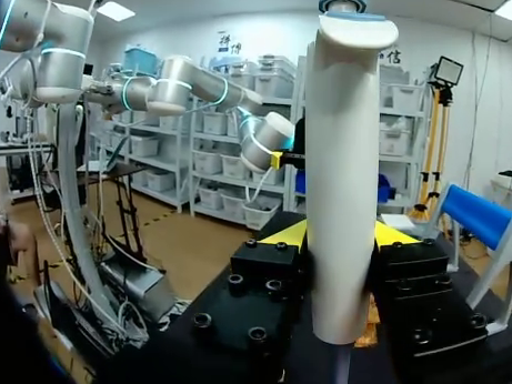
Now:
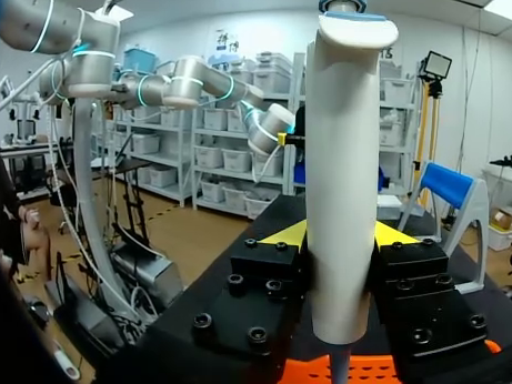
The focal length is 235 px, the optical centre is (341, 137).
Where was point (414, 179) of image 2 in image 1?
[422, 191]
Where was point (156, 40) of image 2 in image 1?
[157, 40]
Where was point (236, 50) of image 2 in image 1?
[238, 52]
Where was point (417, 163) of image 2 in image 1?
[425, 174]
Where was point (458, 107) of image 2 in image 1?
[467, 115]
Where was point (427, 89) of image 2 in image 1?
[437, 96]
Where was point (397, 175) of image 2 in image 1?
[403, 186]
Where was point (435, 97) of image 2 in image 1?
[445, 104]
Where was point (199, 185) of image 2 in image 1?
[197, 191]
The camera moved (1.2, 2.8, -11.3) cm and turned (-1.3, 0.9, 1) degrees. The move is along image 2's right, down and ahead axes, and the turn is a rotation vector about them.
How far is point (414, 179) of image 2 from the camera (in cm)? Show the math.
Match in image 1: (422, 191)
Lens distortion: too large to triangulate
Estimated depth ≈ 209.8 cm
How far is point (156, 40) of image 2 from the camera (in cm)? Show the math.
Match in image 1: (157, 40)
Lens distortion: too large to triangulate
Estimated depth ≈ 275.2 cm
